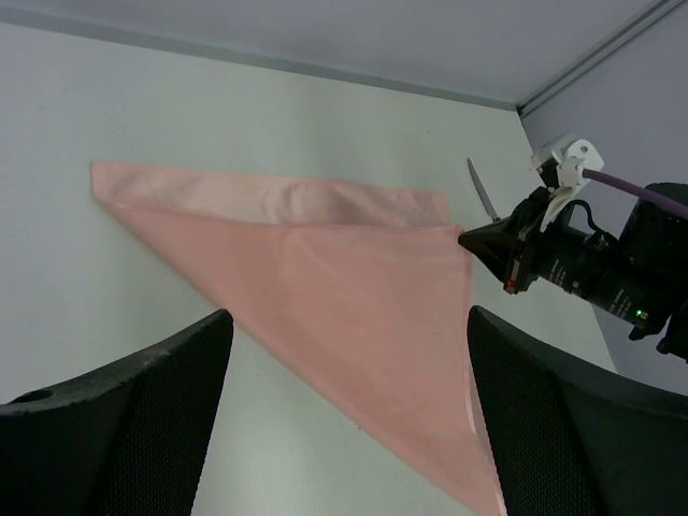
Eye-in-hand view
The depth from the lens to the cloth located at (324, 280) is 52.6 centimetres.
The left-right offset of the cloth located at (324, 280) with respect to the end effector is 3.0 centimetres to the left.
